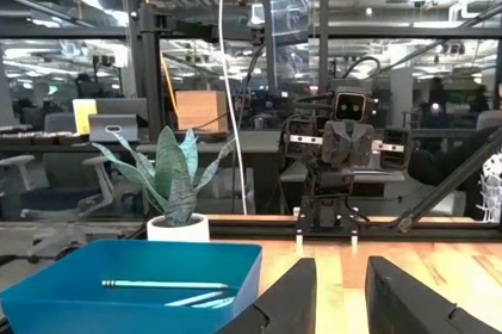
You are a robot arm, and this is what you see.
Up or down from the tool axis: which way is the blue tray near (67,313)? The gripper should go down.
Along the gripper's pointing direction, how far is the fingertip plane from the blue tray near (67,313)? Roughly 23.7cm.
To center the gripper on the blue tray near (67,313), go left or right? That's left.
